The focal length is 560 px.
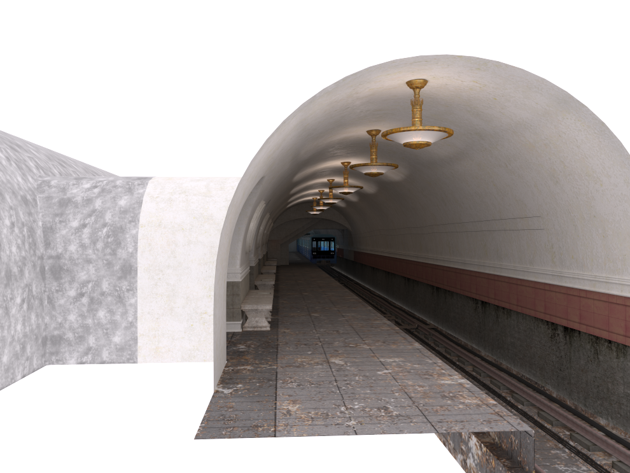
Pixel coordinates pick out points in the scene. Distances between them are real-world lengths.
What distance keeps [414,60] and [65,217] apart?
5413mm

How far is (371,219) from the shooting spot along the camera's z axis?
2684 cm

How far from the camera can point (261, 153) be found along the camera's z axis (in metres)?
7.04

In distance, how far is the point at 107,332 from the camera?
8159 mm

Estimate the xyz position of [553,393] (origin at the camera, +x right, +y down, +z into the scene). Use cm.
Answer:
(424, 279, 1006)

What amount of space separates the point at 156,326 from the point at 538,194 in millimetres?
6684

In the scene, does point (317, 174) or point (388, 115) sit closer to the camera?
point (388, 115)

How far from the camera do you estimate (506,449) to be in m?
5.92

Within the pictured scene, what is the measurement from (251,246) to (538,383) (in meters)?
6.59

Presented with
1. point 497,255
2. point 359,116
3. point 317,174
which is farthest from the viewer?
point 317,174

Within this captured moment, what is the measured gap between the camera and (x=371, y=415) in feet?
18.9

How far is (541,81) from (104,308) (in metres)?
6.65

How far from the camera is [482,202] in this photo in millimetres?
12415

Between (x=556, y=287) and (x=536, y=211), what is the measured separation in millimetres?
1380

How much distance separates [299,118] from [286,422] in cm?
392

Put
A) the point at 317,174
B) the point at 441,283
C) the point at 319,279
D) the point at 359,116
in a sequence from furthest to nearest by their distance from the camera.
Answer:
the point at 319,279 > the point at 317,174 > the point at 441,283 > the point at 359,116

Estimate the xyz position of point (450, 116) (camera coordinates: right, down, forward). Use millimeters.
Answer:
(2317, -2040, 9626)

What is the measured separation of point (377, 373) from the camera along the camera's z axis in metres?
7.52

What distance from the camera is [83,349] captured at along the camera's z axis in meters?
8.13

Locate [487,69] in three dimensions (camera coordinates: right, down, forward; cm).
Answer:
(219, -213, 719)

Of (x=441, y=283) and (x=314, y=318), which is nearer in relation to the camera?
(x=314, y=318)

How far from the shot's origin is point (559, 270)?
9717mm

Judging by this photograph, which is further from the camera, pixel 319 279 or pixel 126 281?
pixel 319 279
